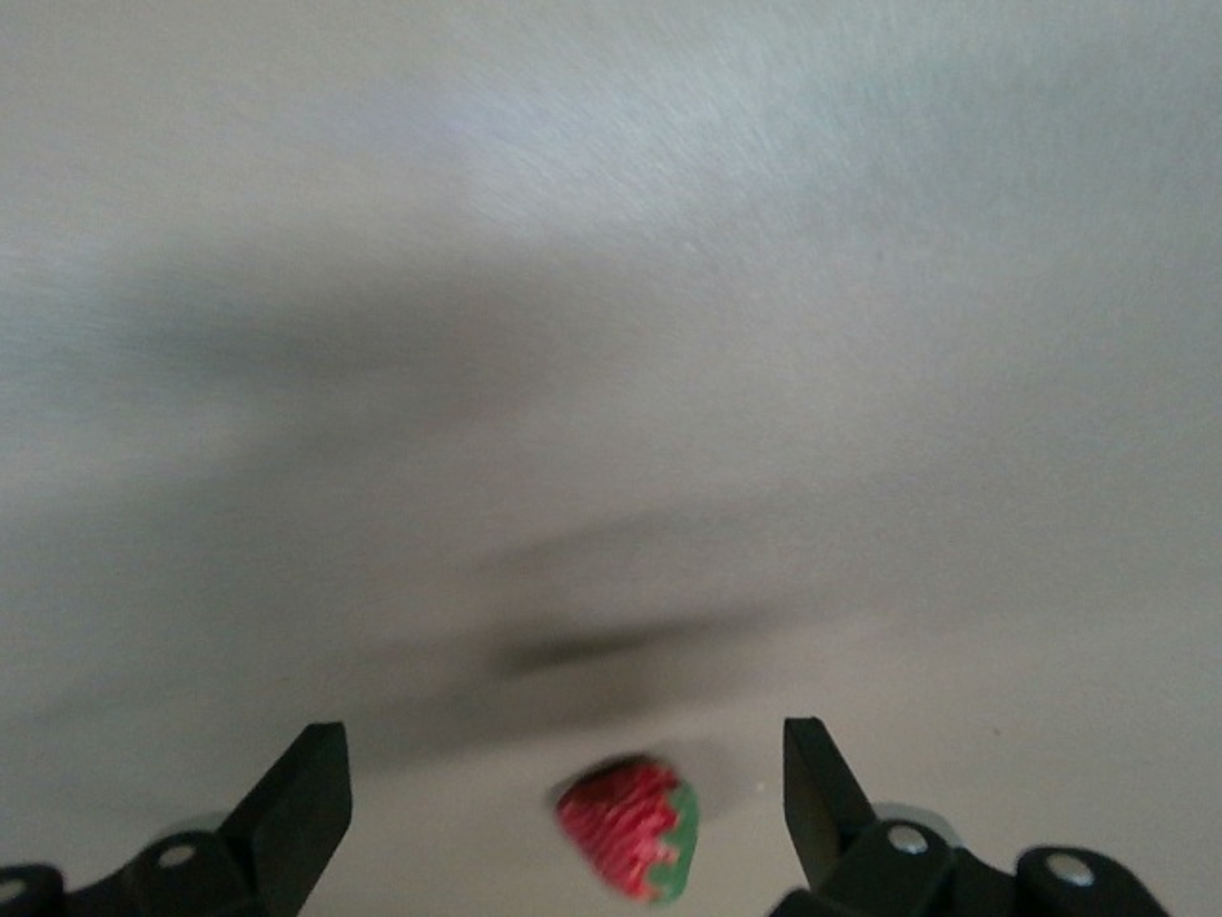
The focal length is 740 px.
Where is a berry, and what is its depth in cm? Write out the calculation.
Pixel: (631, 824)
Edge pixels: (595, 769), (685, 883)
Size in the image = √((685 - 595)² + (883 - 769)²) = 145 px
Actual size ≈ 3.5 cm
Distance from the camera = focal length × actual size / size in the image = 740 × 3.5 / 145 = 17.9 cm
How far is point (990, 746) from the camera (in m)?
0.211
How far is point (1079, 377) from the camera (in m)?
0.179
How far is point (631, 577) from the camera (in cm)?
18.4
